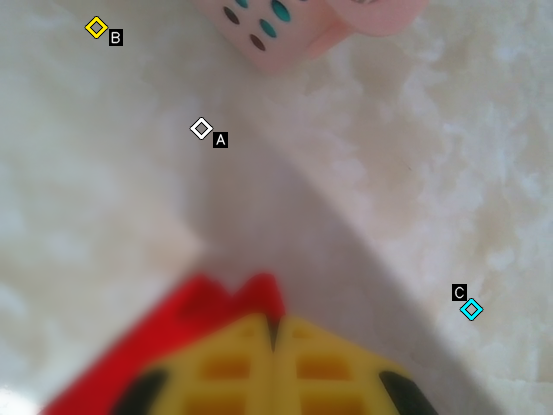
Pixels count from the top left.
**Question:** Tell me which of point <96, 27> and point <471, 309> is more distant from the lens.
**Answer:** point <471, 309>

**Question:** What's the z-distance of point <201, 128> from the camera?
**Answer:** 16.1 cm

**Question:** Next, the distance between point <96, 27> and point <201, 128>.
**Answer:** 6.0 cm

